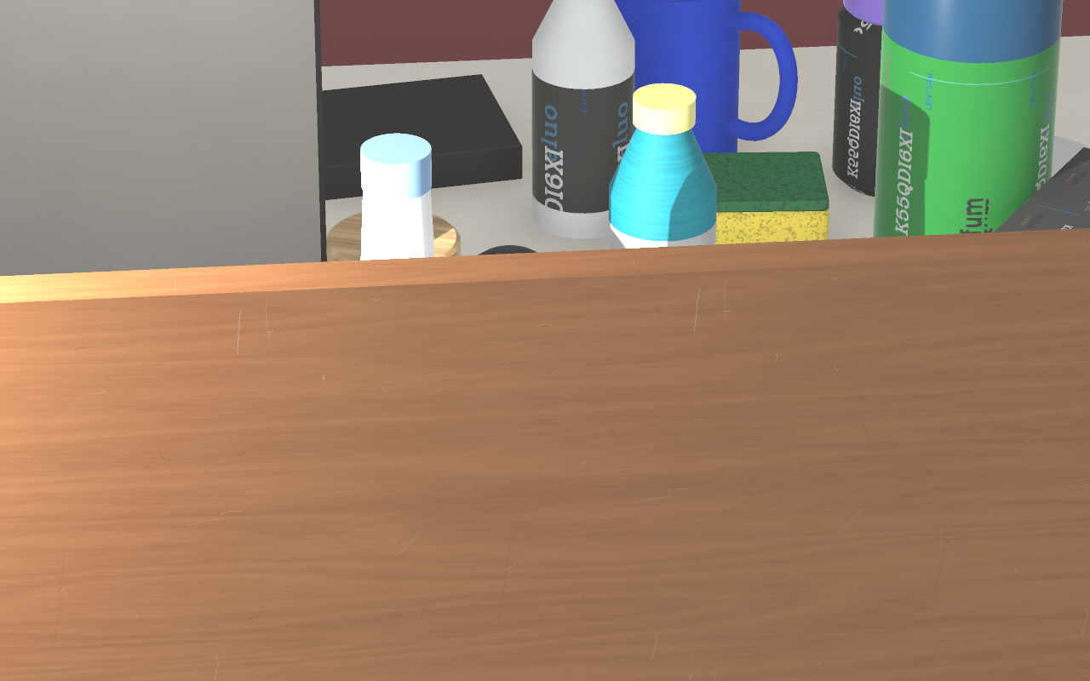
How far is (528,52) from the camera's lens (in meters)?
4.087

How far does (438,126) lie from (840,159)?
0.219 meters

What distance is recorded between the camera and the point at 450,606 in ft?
4.879

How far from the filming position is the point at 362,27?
4139 millimetres

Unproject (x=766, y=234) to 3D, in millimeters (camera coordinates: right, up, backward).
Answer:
(115, 55, -2130)

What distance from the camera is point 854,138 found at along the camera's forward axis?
219.7 cm

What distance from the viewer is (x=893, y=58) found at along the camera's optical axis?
202.0 cm

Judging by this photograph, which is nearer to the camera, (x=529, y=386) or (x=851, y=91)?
(x=529, y=386)

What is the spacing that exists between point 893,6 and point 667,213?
162 mm

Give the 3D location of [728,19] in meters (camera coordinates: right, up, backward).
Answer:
(0.098, 0.171, -2.191)

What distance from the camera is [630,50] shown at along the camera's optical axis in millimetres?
2135

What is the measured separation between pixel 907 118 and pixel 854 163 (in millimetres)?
181

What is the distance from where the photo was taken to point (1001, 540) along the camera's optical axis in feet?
4.911

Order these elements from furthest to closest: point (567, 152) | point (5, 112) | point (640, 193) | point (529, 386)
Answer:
point (567, 152) > point (640, 193) > point (5, 112) > point (529, 386)

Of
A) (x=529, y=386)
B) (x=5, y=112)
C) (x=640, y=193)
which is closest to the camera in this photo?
(x=529, y=386)

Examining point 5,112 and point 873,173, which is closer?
point 5,112

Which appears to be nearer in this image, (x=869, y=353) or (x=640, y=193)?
(x=869, y=353)

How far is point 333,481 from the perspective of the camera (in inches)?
57.38

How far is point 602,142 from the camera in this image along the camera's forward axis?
2.144 metres

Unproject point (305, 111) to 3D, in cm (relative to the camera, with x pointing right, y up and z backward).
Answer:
(-10.2, 9.8, -174.8)

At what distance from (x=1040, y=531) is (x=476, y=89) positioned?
0.843m

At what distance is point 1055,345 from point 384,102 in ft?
2.833

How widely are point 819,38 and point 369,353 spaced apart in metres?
2.720
